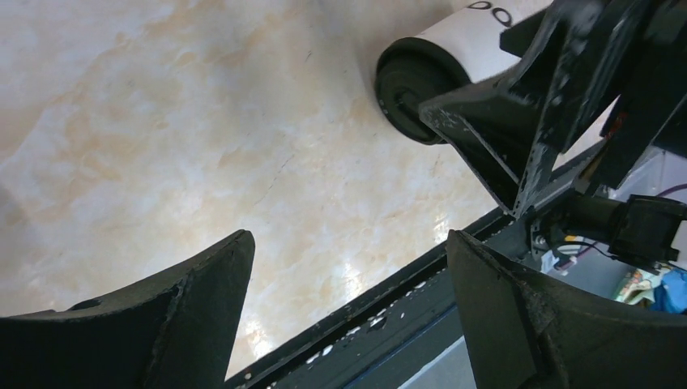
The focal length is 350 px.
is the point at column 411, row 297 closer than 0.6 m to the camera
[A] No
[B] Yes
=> [B] Yes
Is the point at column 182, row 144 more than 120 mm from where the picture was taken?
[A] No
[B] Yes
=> [B] Yes
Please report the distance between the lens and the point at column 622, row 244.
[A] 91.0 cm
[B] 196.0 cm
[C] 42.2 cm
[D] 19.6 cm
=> [C] 42.2 cm
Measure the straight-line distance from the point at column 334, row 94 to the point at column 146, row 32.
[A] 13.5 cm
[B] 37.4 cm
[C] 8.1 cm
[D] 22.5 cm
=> [A] 13.5 cm
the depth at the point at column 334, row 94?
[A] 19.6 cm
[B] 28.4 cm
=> [B] 28.4 cm
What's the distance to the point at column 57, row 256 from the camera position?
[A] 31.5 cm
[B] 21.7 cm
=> [B] 21.7 cm
